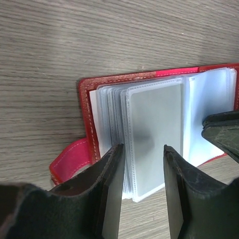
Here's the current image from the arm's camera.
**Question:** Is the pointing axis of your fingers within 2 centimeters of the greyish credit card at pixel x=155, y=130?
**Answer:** yes

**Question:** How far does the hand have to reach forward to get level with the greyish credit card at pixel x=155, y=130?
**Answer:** About 1.7 centimeters along the axis.

